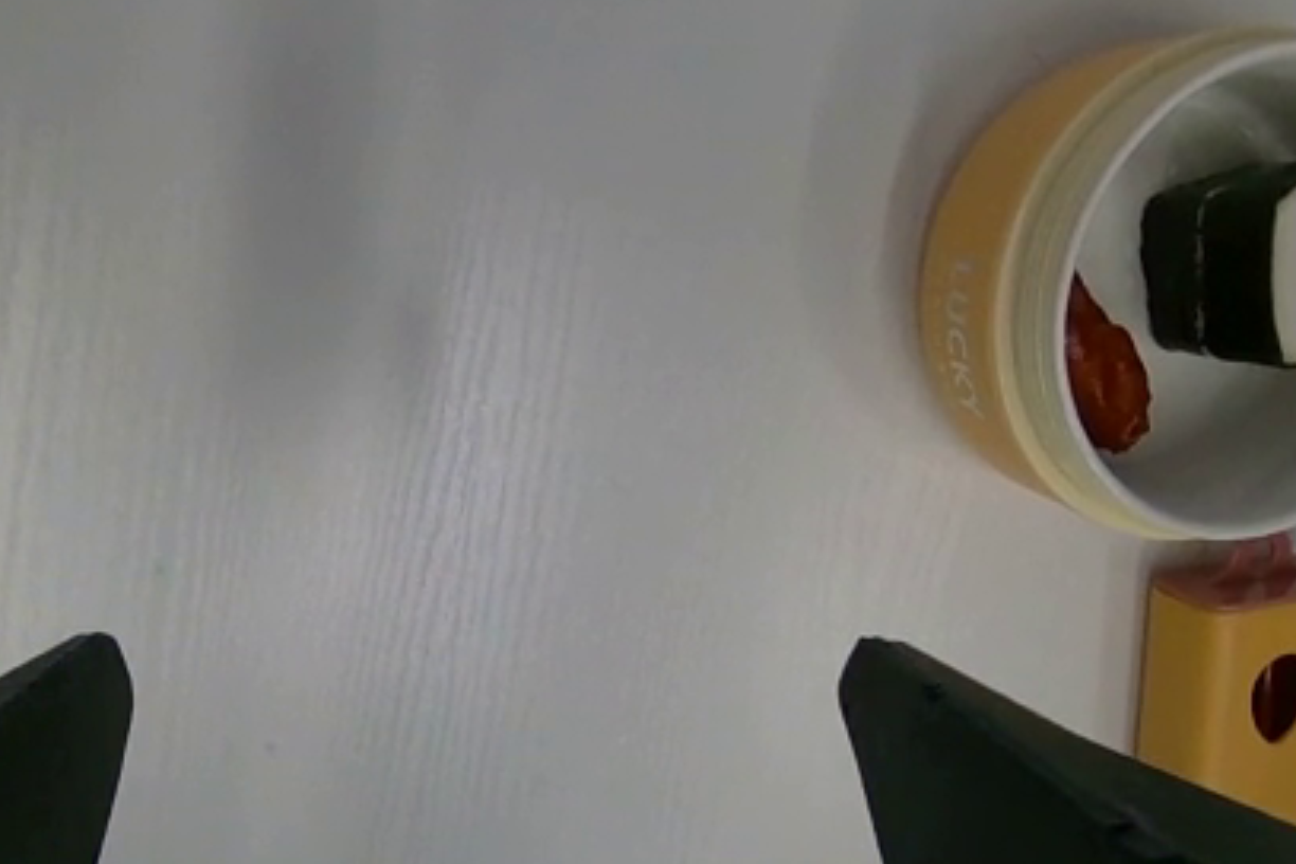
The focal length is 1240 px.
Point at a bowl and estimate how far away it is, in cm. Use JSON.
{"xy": [1249, 452], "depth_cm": 30.7}
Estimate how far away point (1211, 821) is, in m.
0.091
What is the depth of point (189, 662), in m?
0.295
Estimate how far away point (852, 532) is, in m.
0.324
